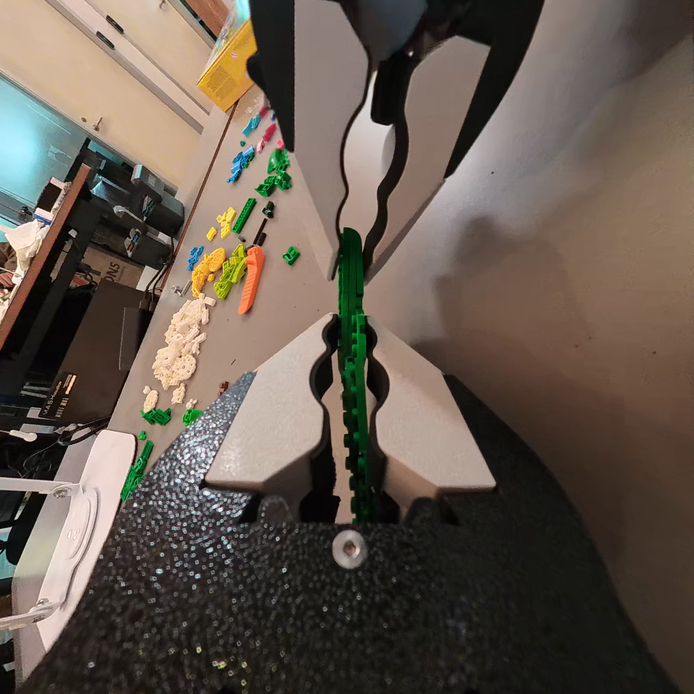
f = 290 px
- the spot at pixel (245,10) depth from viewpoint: 0.482 metres
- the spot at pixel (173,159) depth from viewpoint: 3.656 metres
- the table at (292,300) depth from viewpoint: 0.249 metres
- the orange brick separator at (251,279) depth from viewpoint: 0.296 metres
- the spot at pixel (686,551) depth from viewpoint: 0.085 metres
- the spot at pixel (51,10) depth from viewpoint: 2.809 metres
